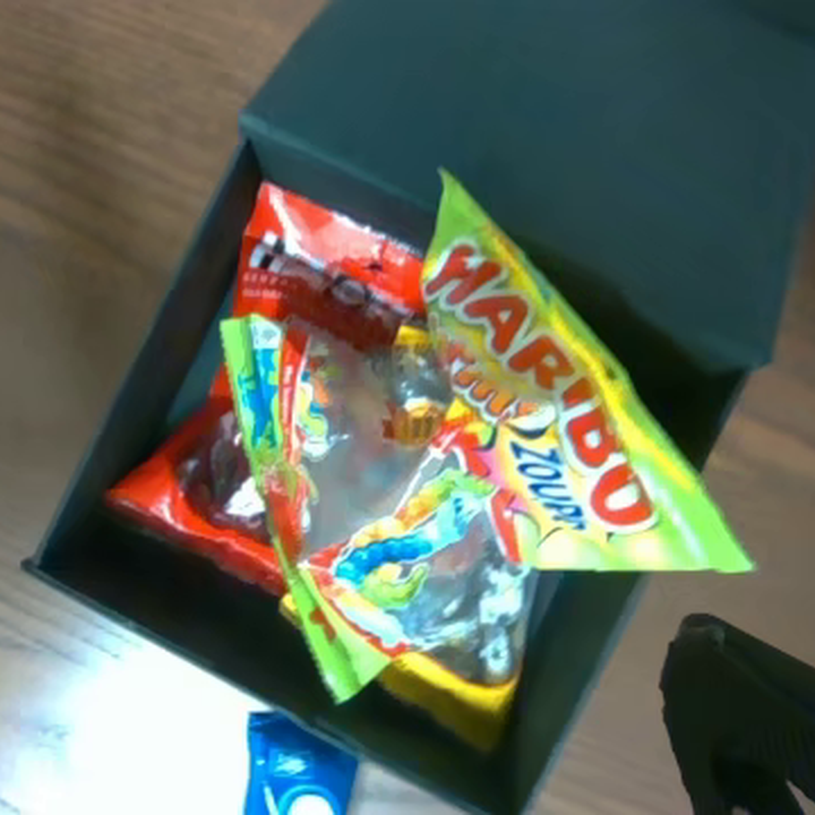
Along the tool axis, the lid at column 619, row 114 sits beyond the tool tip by 8.7 inches.
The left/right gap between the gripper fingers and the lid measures 4.6 inches to the right.
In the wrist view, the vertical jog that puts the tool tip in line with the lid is 2.2 inches up.
